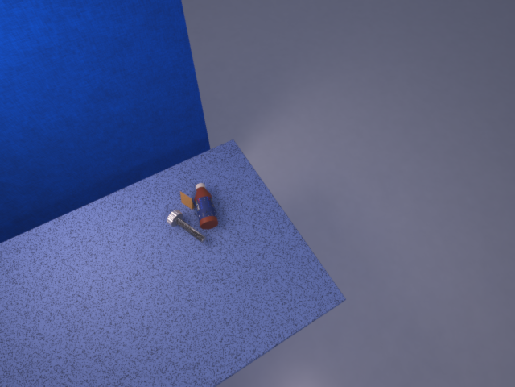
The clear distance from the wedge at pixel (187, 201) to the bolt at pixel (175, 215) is 3.6 centimetres.
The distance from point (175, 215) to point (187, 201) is 6.5 centimetres.
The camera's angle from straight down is 30 deg.
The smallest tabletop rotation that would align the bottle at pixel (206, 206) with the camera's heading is 17 deg.
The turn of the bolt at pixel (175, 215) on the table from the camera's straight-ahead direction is 54 deg.
